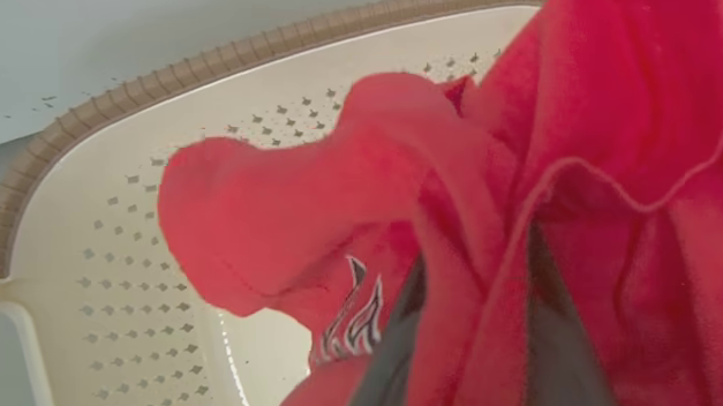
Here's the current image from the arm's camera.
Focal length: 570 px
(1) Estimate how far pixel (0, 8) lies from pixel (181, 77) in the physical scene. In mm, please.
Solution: 92
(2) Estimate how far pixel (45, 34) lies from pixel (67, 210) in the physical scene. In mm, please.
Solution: 102
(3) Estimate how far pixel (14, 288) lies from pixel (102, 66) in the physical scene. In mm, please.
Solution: 155
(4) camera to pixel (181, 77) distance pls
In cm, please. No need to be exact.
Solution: 26
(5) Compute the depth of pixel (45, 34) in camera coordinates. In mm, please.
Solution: 309
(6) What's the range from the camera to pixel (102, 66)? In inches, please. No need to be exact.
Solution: 14
